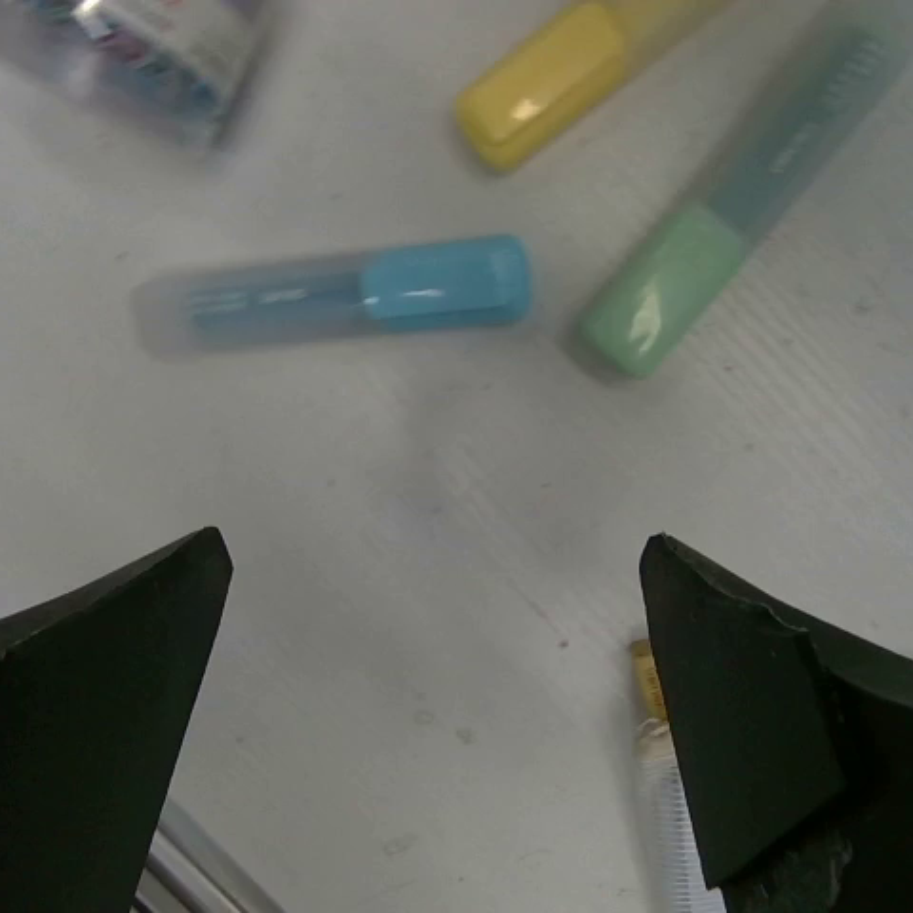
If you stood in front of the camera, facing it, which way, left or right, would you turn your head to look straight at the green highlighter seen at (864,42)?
left
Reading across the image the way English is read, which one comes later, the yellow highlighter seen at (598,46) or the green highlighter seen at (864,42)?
the green highlighter
